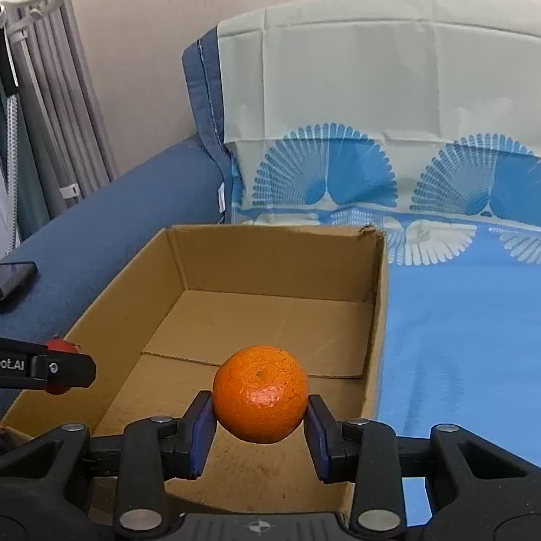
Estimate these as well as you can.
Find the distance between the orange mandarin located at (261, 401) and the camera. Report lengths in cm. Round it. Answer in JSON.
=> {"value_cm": 13}
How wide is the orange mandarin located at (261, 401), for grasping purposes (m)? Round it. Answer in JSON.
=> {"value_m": 0.03}
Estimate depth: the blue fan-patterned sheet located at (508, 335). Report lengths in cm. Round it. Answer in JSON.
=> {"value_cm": 44}
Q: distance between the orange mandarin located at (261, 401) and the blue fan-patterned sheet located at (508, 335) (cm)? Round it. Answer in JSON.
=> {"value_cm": 44}
